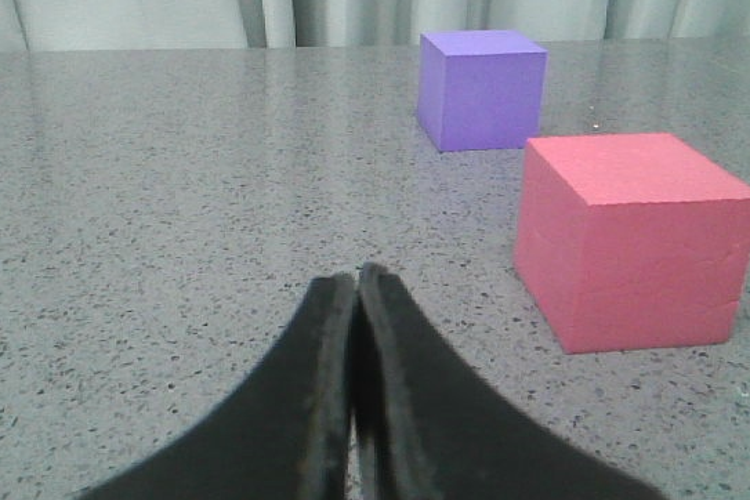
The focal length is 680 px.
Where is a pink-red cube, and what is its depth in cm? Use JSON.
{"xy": [633, 247], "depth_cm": 22.4}
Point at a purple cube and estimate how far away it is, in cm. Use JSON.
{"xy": [479, 75], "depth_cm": 39.0}
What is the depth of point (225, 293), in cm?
27.1
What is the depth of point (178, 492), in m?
0.059
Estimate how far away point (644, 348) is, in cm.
24.0
